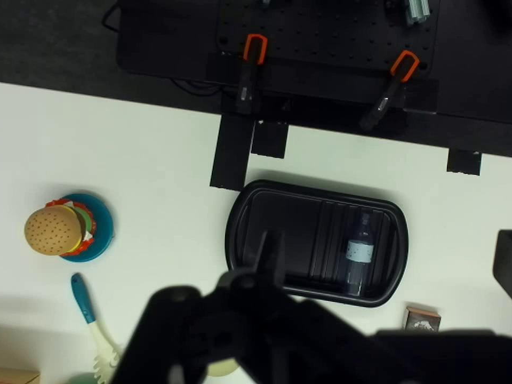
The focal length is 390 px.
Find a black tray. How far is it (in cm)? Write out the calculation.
Location: (309, 212)
Endpoints: (227, 228), (406, 259)
Span in the image = sqrt((406 - 227)^2 + (259 - 228)^2) = 182 px
Actual span ≈ 25.9 cm
Depth = focal length * actual span / span in the image = 390 * 25.9 / 182 = 55.5 cm
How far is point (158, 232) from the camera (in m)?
0.585
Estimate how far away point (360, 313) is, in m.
0.589
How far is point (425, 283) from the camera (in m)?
0.587
